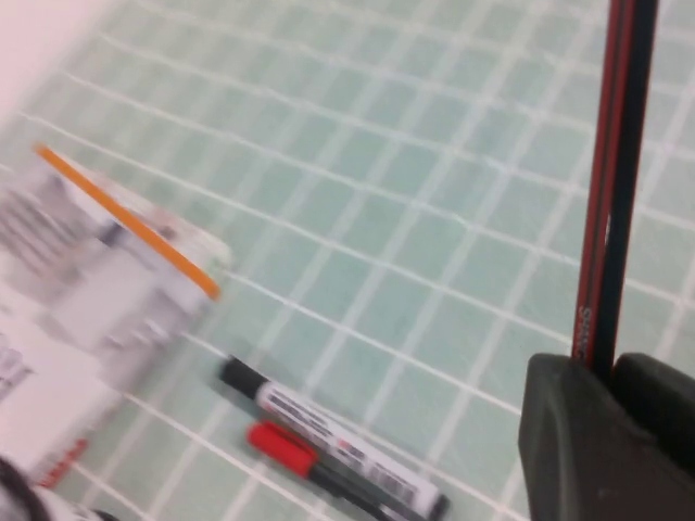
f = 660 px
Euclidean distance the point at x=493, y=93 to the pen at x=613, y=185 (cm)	37.7
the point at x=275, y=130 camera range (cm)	48.9
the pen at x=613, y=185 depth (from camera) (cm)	10.1
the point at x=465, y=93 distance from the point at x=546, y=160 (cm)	8.1
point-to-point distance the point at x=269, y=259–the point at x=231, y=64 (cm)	20.1
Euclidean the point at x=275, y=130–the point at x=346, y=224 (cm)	10.8
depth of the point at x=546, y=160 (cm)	41.9
